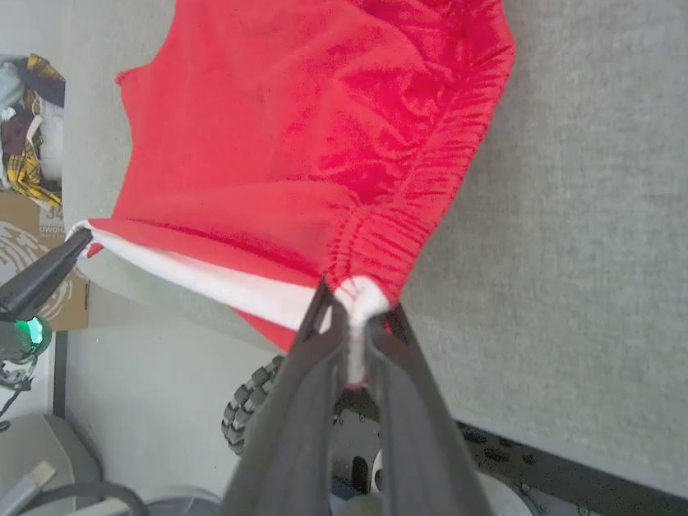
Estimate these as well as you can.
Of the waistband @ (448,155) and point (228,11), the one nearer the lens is the waistband @ (448,155).
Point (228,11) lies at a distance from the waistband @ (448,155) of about 161 mm.
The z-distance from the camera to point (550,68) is 119 mm.
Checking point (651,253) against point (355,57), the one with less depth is point (651,253).
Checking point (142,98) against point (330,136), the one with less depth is point (330,136).
